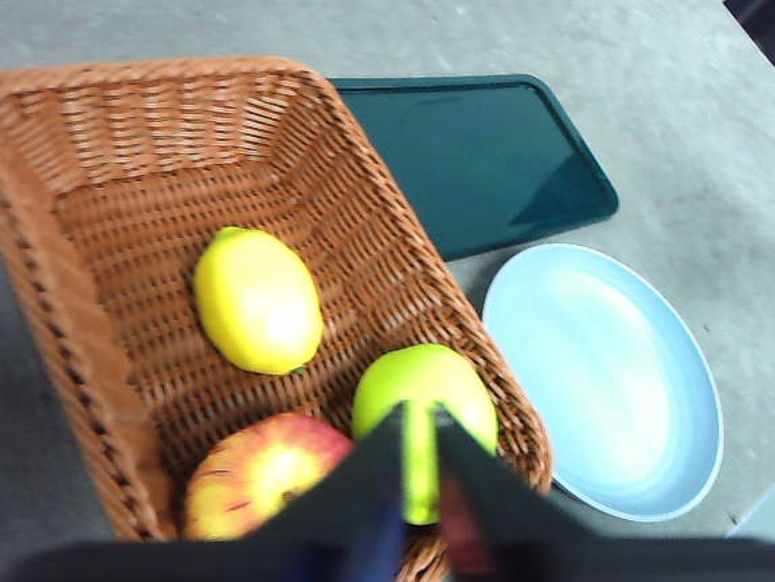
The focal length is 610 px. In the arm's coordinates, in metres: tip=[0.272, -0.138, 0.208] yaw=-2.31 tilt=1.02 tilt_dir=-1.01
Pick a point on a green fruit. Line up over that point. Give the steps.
Green fruit: pixel (426, 385)
Where the gripper would land: (251, 578)
Error right in the picture: about 0.055 m
Error up in the picture: about 0.073 m
Picture right, in the arm's axes = (cos(yaw), sin(yaw)) = (cos(-2.31), sin(-2.31)) = (-0.674, -0.739)
Picture up, in the arm's axes = (-sin(yaw), cos(yaw)) = (0.739, -0.674)
Move = error right * picture right + error up * picture up = 0.055 * (-0.674, -0.739) + 0.073 * (0.739, -0.674) = (0.017, -0.090) m
New position = tip + move = (0.272, -0.138) + (0.017, -0.090) = (0.289, -0.228) m
Length of the move = sqrt(0.017^2 + (-0.090)^2) = 0.092 m
Already lined up (within 0.02 m)? 0.092 >= 0.02, so no
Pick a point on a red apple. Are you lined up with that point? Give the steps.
Red apple: pixel (259, 471)
Where the gripper would land: (251, 578)
Error right in the picture: about -0.014 m
Error up in the picture: about 0.024 m
Picture right, in the arm's axes = (cos(yaw), sin(yaw)) = (cos(-2.31), sin(-2.31)) = (-0.674, -0.739)
Picture up, in the arm's axes = (-sin(yaw), cos(yaw)) = (0.739, -0.674)
Move = error right * picture right + error up * picture up = -0.014 * (-0.674, -0.739) + 0.024 * (0.739, -0.674) = (0.027, -0.006) m
New position = tip + move = (0.272, -0.138) + (0.027, -0.006) = (0.299, -0.144) m
Length of the move = sqrt(0.027^2 + (-0.006)^2) = 0.028 m
Lined up (within 0.02 m)? 0.028 >= 0.02, so no
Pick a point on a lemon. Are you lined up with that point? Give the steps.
Lemon: pixel (257, 301)
Where the gripper would land: (251, 578)
Error right in the picture: about -0.025 m
Error up in the picture: about 0.104 m
Picture right, in the arm's axes = (cos(yaw), sin(yaw)) = (cos(-2.31), sin(-2.31)) = (-0.674, -0.739)
Picture up, in the arm's axes = (-sin(yaw), cos(yaw)) = (0.739, -0.674)
Move = error right * picture right + error up * picture up = -0.025 * (-0.674, -0.739) + 0.104 * (0.739, -0.674) = (0.094, -0.052) m
New position = tip + move = (0.272, -0.138) + (0.094, -0.052) = (0.366, -0.190) m
Length of the move = sqrt(0.094^2 + (-0.052)^2) = 0.107 m
Lined up (within 0.02 m)? 0.107 >= 0.02, so no
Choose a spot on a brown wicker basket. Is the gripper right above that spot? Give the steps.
Brown wicker basket: pixel (108, 136)
Where the gripper would land: (251, 578)
Error right in the picture: about -0.112 m
Error up in the picture: about 0.202 m
Picture right, in the arm's axes = (cos(yaw), sin(yaw)) = (cos(-2.31), sin(-2.31)) = (-0.674, -0.739)
Picture up, in the arm's axes = (-sin(yaw), cos(yaw)) = (0.739, -0.674)
Move = error right * picture right + error up * picture up = -0.112 * (-0.674, -0.739) + 0.202 * (0.739, -0.674) = (0.225, -0.053) m
New position = tip + move = (0.272, -0.138) + (0.225, -0.053) = (0.497, -0.191) m
Length of the move = sqrt(0.225^2 + (-0.053)^2) = 0.231 m
Lined up (within 0.02 m)? 0.231 >= 0.02, so no
